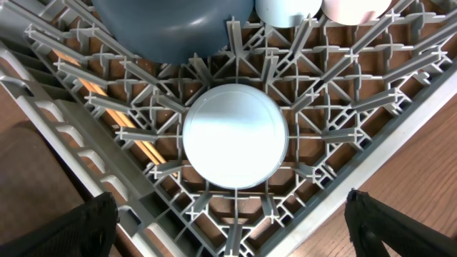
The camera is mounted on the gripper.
Is the grey rack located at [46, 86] located on the left relative to the gripper in this image? Answer in JSON.
Answer:
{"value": true}
The gripper should point straight at the white cup located at [348, 11]. How far must it move in each in-plane direction, in mm? Answer in JSON. Positive means right and down.
Answer:
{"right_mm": 129, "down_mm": -82}
Along the approach direction, how far must the gripper still advance to reach the white cup located at [348, 11], in mm? Answer in JSON.
Answer:
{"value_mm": 205}
How far is the grey rack beyond where the jaws currently end, along the gripper axis, in mm? Answer in JSON.
Answer:
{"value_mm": 216}
